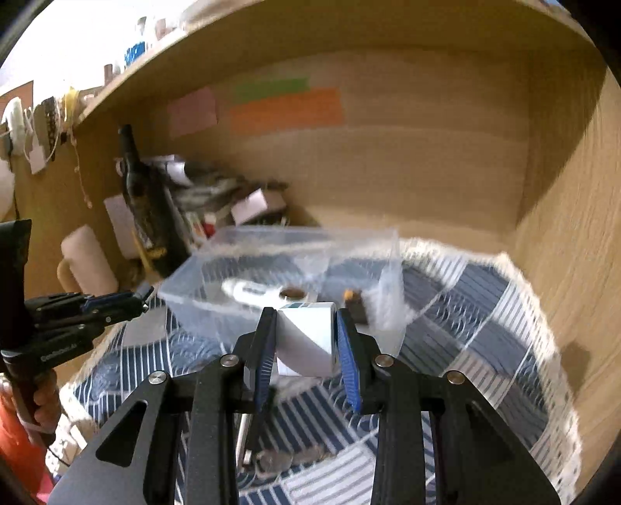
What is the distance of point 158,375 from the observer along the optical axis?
0.213 feet

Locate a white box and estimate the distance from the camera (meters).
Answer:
(306, 342), 0.112 meters

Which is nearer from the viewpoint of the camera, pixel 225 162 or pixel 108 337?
pixel 108 337

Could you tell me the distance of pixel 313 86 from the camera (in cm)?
30.7

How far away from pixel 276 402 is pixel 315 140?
1.212 feet

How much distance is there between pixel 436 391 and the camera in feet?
0.20

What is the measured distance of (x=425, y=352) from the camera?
8.61 inches

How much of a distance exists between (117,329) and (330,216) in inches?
16.38

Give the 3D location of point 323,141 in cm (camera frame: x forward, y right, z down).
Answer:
(35.6, 3.0, -19.0)

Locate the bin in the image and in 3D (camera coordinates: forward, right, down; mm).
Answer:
(271, 268), at (378, -53, 16)

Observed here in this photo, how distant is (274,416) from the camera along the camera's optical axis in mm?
184

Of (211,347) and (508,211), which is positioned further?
(508,211)

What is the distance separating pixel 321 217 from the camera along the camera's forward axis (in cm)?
43.6

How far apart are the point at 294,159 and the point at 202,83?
24.8 centimetres

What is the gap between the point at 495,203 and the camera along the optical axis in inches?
11.61

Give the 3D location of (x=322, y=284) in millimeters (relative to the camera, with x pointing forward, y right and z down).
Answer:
(333, 26, 36)

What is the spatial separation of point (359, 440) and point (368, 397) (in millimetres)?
144

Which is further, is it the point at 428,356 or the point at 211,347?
the point at 211,347

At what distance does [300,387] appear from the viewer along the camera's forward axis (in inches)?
8.17
